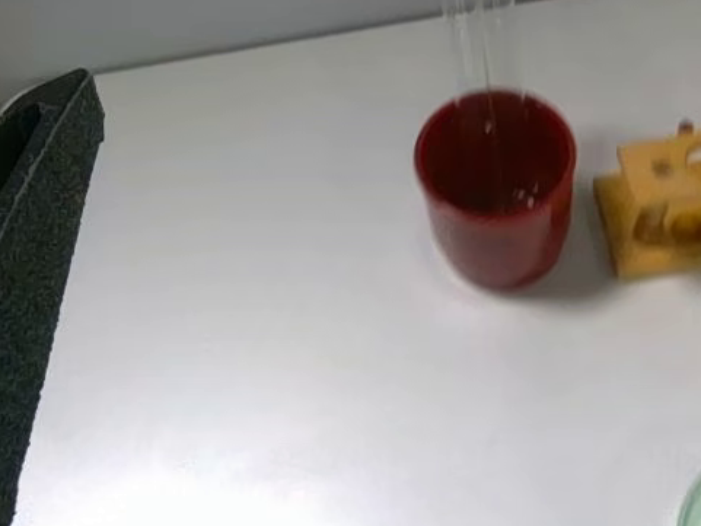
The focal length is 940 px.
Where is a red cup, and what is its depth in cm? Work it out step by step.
Pixel: (494, 150)
Endpoints: (476, 93), (531, 282)
Apparent size = √((531 - 476)² + (282 - 93)²) = 197 px
Physical size ≈ 10.7 cm
Depth = focal length × physical size / apparent size = 940 × 10.7 / 197 = 51.1 cm
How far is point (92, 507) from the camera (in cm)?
49.9
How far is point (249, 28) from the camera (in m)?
0.658
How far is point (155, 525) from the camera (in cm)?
48.7
